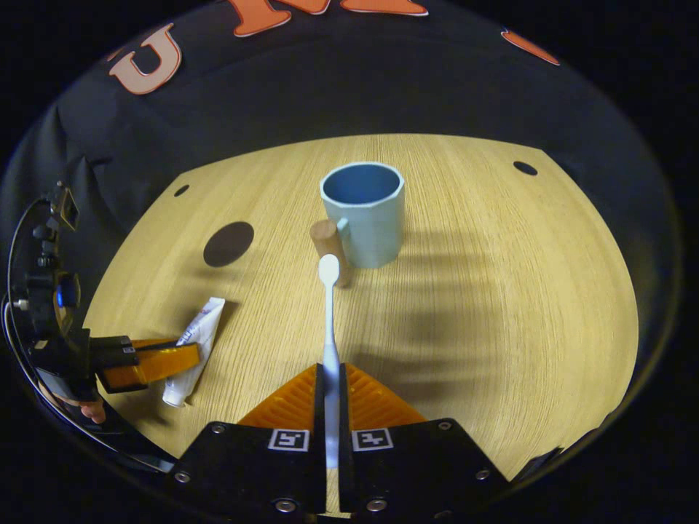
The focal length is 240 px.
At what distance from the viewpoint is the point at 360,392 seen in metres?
0.104

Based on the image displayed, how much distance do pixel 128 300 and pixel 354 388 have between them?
472 millimetres

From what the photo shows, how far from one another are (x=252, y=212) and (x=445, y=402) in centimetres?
40.9

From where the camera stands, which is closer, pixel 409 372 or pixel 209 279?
pixel 409 372

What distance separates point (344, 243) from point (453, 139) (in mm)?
440

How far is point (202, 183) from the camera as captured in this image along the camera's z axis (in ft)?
1.639

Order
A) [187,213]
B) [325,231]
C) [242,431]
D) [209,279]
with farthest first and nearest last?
[187,213]
[209,279]
[325,231]
[242,431]

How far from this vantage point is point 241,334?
9.22 inches

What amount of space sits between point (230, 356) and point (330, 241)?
0.610ft

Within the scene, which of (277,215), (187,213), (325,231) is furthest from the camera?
(187,213)

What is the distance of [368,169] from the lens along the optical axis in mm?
232

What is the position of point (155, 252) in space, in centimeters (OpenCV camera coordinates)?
(-40.2, -2.6, 36.2)

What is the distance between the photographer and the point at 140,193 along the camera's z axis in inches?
20.64

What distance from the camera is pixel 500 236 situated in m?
0.261

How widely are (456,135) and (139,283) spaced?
30.76 inches

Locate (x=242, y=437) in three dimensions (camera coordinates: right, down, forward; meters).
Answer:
(-0.036, 0.070, 0.052)

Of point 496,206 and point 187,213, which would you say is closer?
point 496,206

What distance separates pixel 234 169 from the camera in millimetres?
500

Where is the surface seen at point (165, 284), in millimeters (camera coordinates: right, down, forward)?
(-307, 42, 301)

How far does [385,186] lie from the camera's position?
0.240 m

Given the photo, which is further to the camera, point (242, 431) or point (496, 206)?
point (496, 206)

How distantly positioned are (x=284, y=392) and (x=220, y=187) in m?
0.521

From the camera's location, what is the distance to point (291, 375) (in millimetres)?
200
